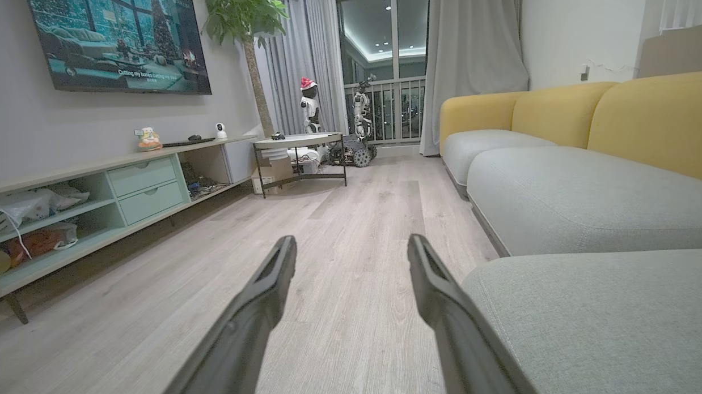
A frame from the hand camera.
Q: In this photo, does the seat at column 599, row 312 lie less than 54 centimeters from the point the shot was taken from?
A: yes
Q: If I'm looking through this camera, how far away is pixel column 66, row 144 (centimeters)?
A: ~148.3 centimeters
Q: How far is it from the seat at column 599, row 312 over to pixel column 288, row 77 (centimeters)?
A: ~385.3 centimeters
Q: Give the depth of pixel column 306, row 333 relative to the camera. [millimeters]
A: ~864 millimeters
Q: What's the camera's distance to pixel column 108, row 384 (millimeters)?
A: ~746 millimeters
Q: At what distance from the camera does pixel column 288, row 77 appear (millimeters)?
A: ~3636 millimeters
